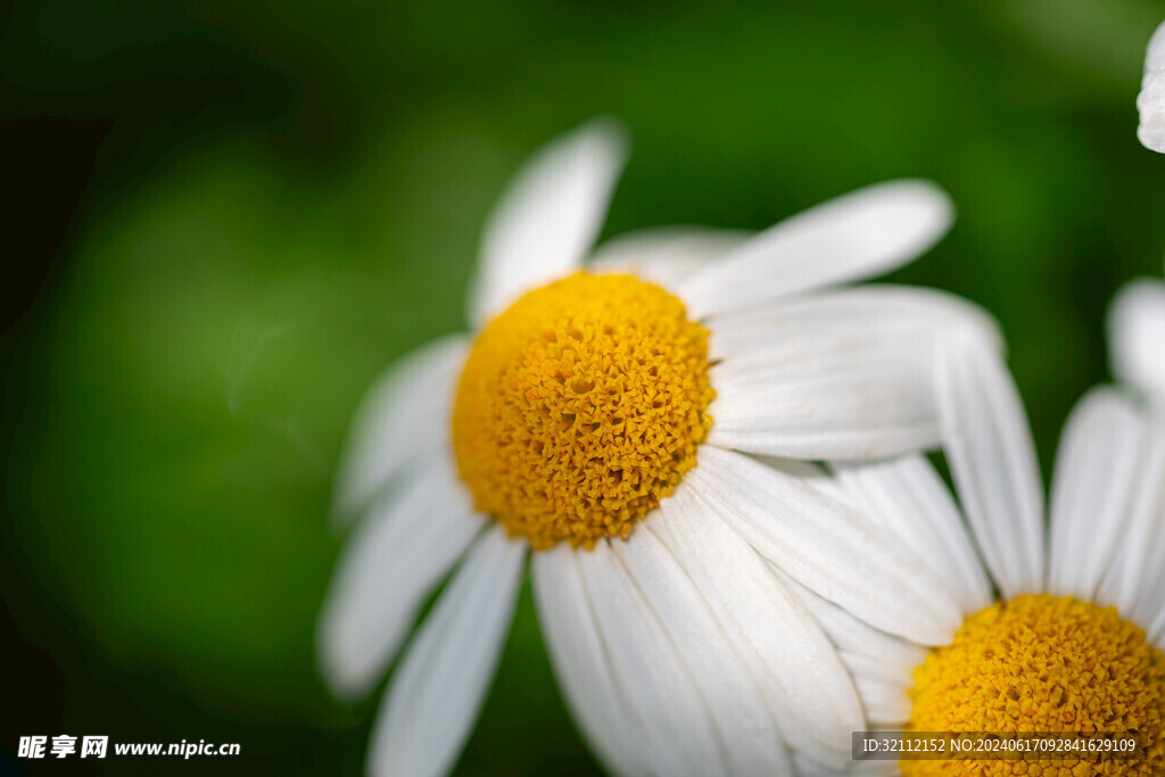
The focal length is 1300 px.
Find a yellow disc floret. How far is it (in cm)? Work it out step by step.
Pixel: (581, 407)
Endpoints: (502, 522), (663, 291)
Apparent size = sqrt((663 - 502)^2 + (522 - 291)^2) = 282 px
Actual size ≈ 1.4 cm
Depth = focal length * actual size / apparent size = 1300 * 1.4 / 282 = 6.5 cm
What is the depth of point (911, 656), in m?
0.062
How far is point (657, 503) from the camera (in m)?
0.063
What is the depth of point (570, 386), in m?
0.064
